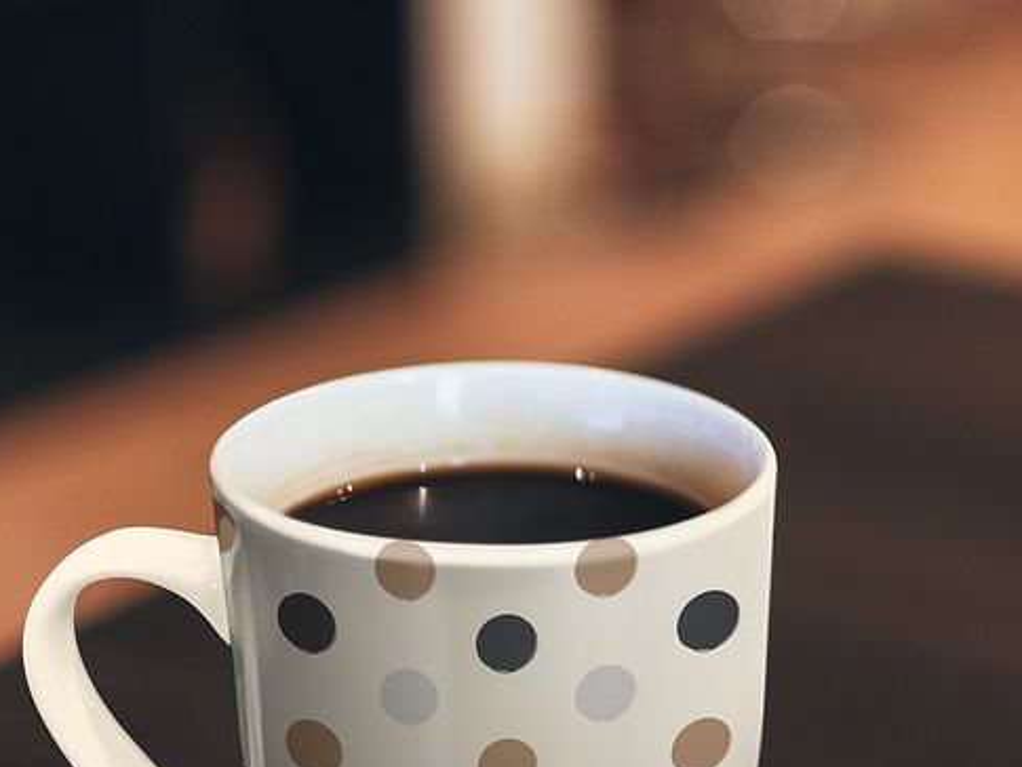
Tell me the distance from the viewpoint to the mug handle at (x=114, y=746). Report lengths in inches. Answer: roughly 19.7 inches
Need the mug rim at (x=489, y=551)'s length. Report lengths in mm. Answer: roughly 83 millimetres
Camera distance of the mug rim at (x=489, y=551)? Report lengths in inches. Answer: roughly 18.0 inches
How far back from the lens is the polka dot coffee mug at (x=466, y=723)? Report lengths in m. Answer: roughly 0.467 metres
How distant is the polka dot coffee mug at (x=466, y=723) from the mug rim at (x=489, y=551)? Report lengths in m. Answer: roughly 0.027 metres
